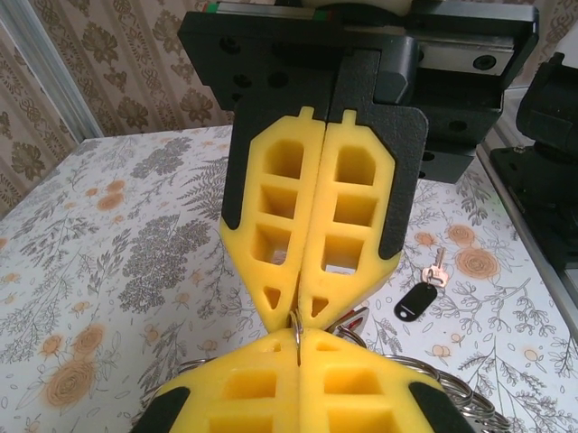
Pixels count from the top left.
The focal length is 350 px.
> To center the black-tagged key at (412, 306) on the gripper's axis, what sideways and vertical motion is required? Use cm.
Right by 10.8 centimetres, down by 14.2 centimetres
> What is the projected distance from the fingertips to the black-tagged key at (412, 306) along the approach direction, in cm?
Roughly 18.5 centimetres
